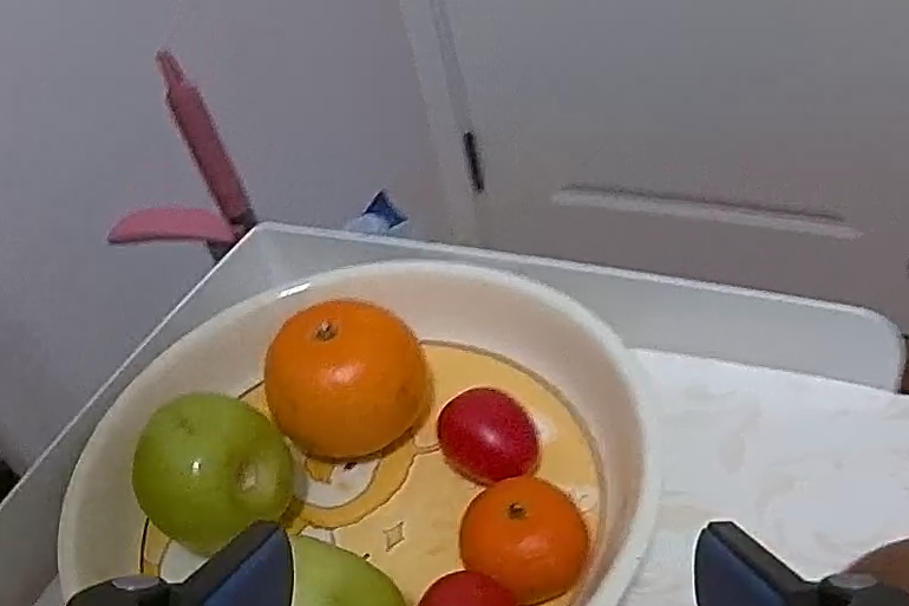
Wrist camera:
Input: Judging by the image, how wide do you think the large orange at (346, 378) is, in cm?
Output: approximately 5.9 centimeters
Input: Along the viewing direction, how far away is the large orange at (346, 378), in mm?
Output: approximately 293 millimeters
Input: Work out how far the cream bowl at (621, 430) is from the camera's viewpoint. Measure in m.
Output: approximately 0.283 meters
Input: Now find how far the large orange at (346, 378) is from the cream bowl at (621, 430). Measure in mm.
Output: approximately 93 millimeters
